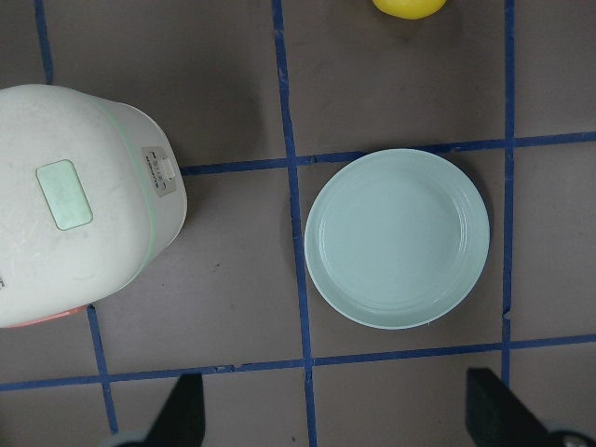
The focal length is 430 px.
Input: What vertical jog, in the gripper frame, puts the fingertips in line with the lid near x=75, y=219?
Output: Move 49 mm up.
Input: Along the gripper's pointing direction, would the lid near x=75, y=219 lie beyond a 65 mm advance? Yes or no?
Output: Yes.
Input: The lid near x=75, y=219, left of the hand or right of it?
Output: Looks like left.
